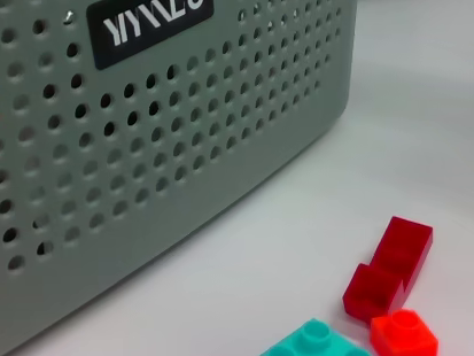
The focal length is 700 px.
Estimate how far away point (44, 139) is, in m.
0.211
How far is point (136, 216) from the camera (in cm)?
25.0
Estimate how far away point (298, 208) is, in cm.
30.7
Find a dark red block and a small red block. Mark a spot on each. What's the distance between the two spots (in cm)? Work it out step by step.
Dark red block: at (405, 244), depth ≈ 26.0 cm
Small red block: at (403, 341), depth ≈ 21.9 cm
Offset in the image plane ≈ 2.6 cm
Depth offset = 26.0 - 21.9 = 4.1 cm
Distance = √(offset in the image plane² + depth offset²) = √(2.6² + 4.1²) = 4.9 cm
